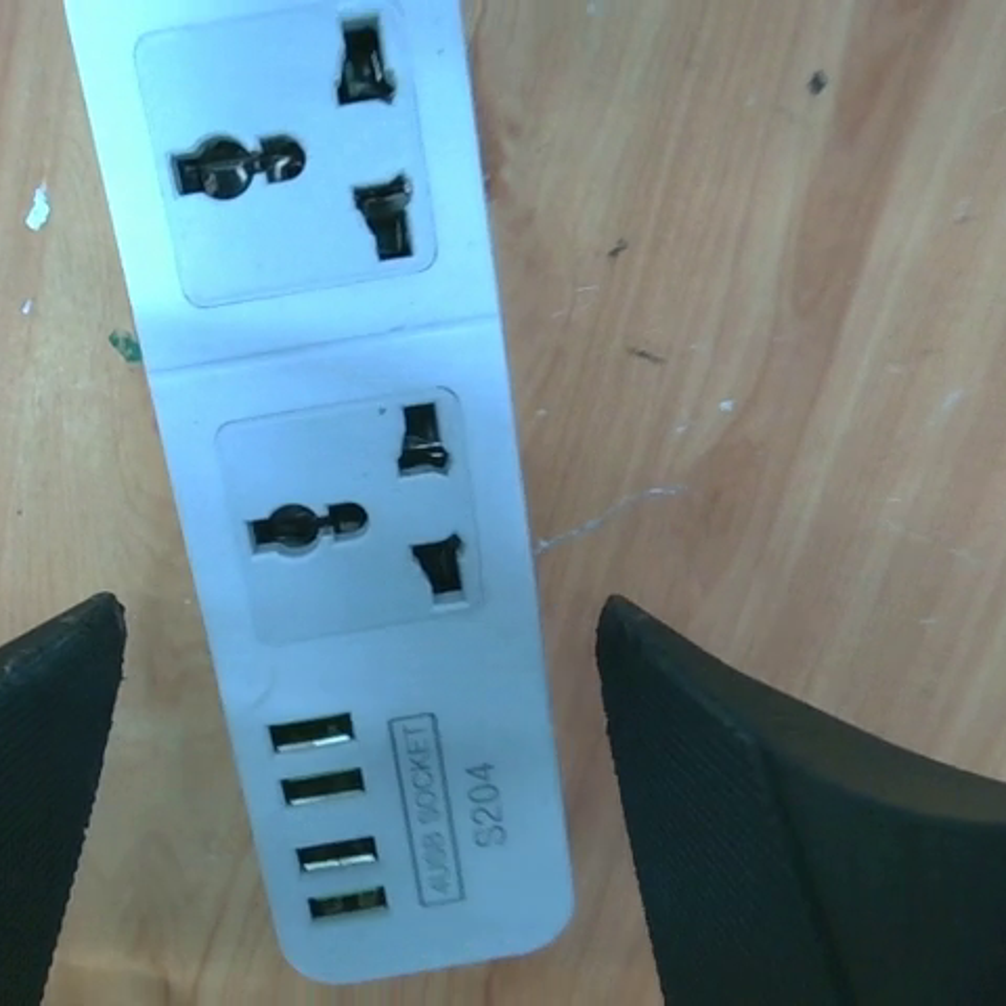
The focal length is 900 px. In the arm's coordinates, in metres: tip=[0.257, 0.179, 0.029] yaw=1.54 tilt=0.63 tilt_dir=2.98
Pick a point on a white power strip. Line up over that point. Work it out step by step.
White power strip: at (281, 116)
Going straight down, the gripper lands at: (358, 616)
Error right in the picture ~ -0.010 m
Error up in the picture ~ 0.074 m
Picture right, in the arm's axes = (cos(yaw), sin(yaw)) = (cos(1.54), sin(1.54)) = (0.031, 1.000)
Picture up, in the arm's axes = (-sin(yaw), cos(yaw)) = (-1.000, 0.031)
Move = error right * picture right + error up * picture up = -0.010 * (0.031, 1.000) + 0.074 * (-1.000, 0.031) = (-0.074, -0.008) m
New position = tip + move = (0.257, 0.179) + (-0.074, -0.008) = (0.183, 0.171) m
Length of the move = sqrt((-0.074)**2 + (-0.008)**2) = 0.074 m
Lined up before the move (within 0.02 m)? 0.074 >= 0.02, so no
